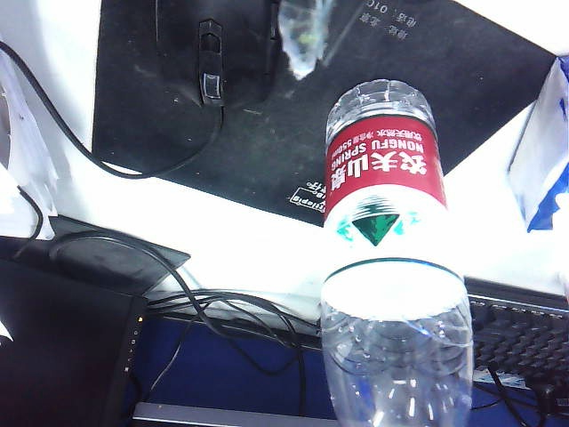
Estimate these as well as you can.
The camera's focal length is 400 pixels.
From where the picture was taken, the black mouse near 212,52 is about 0.196 metres away.
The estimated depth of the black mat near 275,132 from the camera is 0.281 metres.
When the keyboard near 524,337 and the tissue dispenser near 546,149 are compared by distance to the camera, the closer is the tissue dispenser.
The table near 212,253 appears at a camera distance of 0.428 metres.
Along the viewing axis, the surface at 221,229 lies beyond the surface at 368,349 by 0.231 metres.
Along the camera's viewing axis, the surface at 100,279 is 0.465 metres out.
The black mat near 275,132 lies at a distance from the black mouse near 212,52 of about 0.092 metres.
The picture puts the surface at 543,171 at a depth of 0.238 metres.
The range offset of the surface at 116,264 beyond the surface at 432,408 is 0.296 metres.
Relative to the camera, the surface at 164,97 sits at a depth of 0.262 metres.
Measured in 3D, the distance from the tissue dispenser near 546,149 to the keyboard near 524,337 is 0.289 metres.
